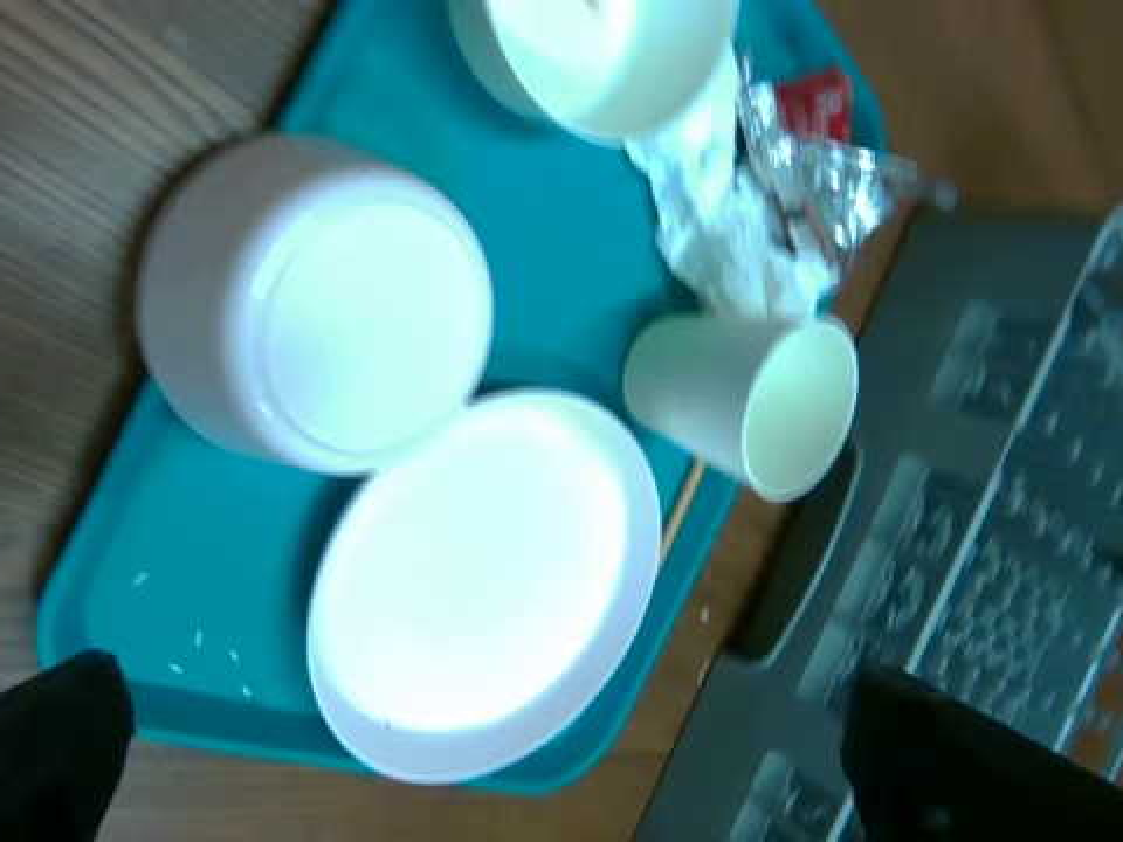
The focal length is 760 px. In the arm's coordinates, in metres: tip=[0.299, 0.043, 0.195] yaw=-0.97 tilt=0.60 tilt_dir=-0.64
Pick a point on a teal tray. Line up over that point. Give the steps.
Teal tray: at (197, 539)
Spot straight below the gripper: (184, 404)
Gap right in the picture ≈ 0.006 m
Gap up in the picture ≈ -0.059 m
Picture right, in the arm's axes = (cos(yaw), sin(yaw)) = (cos(-0.97), sin(-0.97)) = (0.565, -0.825)
Picture up, in the arm's axes = (-sin(yaw), cos(yaw)) = (0.825, 0.565)
Move = gap right × picture right + gap up × picture up = 0.006 × (0.565, -0.825) + (-0.059) × (0.825, 0.565) = (-0.045, -0.038) m
Goal = tip + move = (0.299, 0.043) + (-0.045, -0.038) = (0.254, 0.005) m
Length of the move = √((-0.045)² + (-0.038)²) = 0.059 m
Lined up to begin with (within 0.02 m)? 0.059 ≥ 0.02, so no
